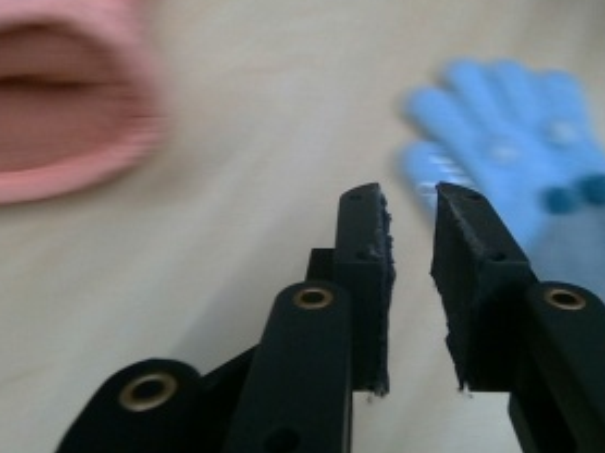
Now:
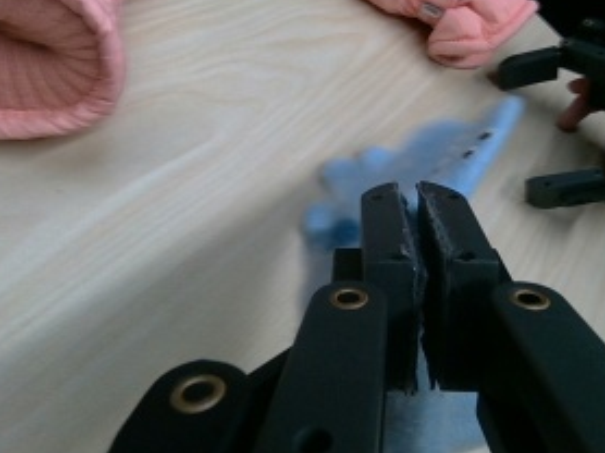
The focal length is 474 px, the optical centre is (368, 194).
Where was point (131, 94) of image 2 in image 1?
[186, 97]
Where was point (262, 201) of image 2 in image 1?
[353, 166]
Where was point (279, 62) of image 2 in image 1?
[325, 3]
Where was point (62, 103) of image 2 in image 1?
[115, 134]
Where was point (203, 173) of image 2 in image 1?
[282, 156]
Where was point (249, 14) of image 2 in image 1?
out of view
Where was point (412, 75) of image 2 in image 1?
out of view
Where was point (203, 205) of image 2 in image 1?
[293, 191]
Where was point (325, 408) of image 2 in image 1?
on the gripper
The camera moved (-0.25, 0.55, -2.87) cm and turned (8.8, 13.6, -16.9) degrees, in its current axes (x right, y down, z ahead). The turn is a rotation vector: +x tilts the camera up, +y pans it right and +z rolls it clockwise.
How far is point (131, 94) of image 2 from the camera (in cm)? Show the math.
Match in image 1: (186, 97)
Lens distortion: small
With the camera's turn undone = (186, 97) rotated by (-8.8, -13.6, 16.9) degrees = (82, 93)
Shift in x = 82 - 131 = -49 px
Pixels from centre = 82 - 368 = -286 px
Depth = (focal length * move right - pixels from centre * move ahead) / shift = (474 * (-0.25) - (-286) * (-2.87)) / (-49) = (-118.5 - 820.82) / (-49) = -939.32 / (-49) = 19.2 cm
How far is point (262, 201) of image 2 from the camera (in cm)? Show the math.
Match in image 1: (353, 166)
Lens distortion: small
With the camera's turn undone = (353, 166) rotated by (-8.8, -13.6, 16.9) degrees = (237, 218)
Shift in x = 237 - 262 = -25 px
Pixels from centre = 237 - 368 = -131 px
Depth = (focal length * move right - pixels from centre * move ahead) / shift = (474 * (-0.25) - (-131) * (-2.87)) / (-25) = (-118.5 - 375.97) / (-25) = -494.47 / (-25) = 19.8 cm
